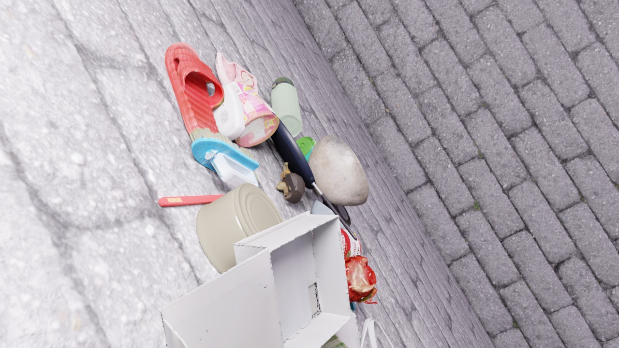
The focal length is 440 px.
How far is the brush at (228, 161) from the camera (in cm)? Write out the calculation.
Edge pixels: (189, 133), (259, 185)
True span across the line of sight ≈ 14.1 cm
Span in the image = sqrt((259 - 189)^2 + (185 - 133)^2) = 87 px
Depth = focal length * true span / span in the image = 440 * 14.1 / 87 = 71.3 cm
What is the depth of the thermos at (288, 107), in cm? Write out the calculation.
Edge pixels: (281, 77), (293, 137)
True span across the line of sight ≈ 16.8 cm
Span in the image = sqrt((293 - 281)^2 + (137 - 77)^2) = 61 px
Depth = focal length * true span / span in the image = 440 * 16.8 / 61 = 121.2 cm
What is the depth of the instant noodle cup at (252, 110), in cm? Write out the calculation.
Edge pixels: (245, 83), (245, 147)
True span across the line of sight ≈ 13.1 cm
Span in the image = 147 - 83 = 64 px
Depth = focal length * true span / span in the image = 440 * 13.1 / 64 = 90.1 cm
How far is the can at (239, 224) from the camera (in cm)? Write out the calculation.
Edge pixels: (202, 249), (269, 198)
True span across the line of sight ≈ 12.3 cm
Span in the image = sqrt((269 - 202)^2 + (249 - 198)^2) = 84 px
Depth = focal length * true span / span in the image = 440 * 12.3 / 84 = 64.4 cm
